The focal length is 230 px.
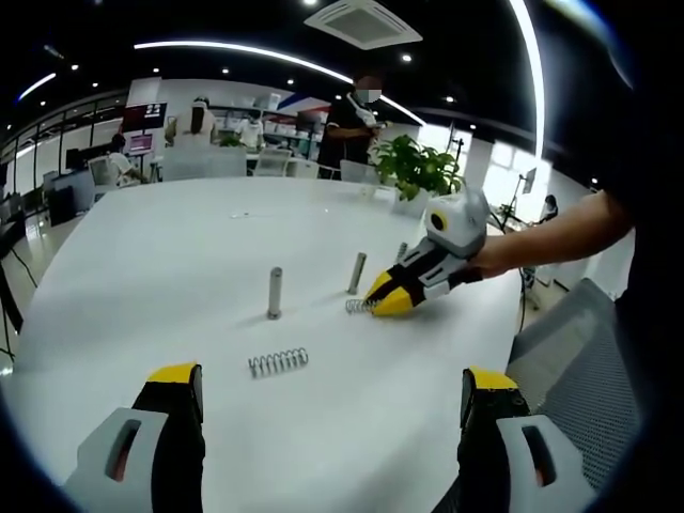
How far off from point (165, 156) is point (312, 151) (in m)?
3.46

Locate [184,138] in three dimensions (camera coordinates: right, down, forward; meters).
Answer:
(-1.536, -1.274, 1.611)

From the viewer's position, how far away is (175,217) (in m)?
0.42

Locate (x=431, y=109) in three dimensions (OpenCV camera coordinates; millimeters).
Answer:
(2146, -3583, 3960)

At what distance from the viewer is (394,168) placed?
2.739ft

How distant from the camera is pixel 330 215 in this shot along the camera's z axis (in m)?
0.64

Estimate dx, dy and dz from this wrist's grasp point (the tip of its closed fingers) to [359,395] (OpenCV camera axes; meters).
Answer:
(0.015, 0.052, 0.054)

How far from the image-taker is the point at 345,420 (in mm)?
146

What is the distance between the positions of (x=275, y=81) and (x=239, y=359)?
566.7cm

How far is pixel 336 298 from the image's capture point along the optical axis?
0.29 m

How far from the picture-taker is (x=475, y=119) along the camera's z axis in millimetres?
3411

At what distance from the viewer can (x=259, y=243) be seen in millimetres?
389

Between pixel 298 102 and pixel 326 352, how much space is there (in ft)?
18.97

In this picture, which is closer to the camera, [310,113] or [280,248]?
[280,248]

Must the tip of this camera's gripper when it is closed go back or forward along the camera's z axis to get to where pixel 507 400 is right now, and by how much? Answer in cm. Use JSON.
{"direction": "back", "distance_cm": 5.5}

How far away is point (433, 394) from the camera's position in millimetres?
176

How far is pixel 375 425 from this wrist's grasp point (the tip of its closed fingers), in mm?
78

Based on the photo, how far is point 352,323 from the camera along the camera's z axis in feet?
0.83

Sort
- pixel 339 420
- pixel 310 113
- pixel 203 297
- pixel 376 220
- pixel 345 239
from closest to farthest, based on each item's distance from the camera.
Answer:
pixel 339 420, pixel 203 297, pixel 345 239, pixel 376 220, pixel 310 113

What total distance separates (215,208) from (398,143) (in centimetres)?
74.1

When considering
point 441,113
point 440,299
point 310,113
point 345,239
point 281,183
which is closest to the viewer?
point 440,299

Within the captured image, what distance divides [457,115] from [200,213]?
212.34 inches

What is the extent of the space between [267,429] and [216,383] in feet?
0.19

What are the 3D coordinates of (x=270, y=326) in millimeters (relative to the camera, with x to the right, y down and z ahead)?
(-69, 63, 222)

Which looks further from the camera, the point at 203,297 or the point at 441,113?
the point at 441,113

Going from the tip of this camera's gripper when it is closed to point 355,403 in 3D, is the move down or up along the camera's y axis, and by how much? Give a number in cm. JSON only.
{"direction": "down", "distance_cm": 5.5}

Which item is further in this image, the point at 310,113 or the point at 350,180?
the point at 310,113
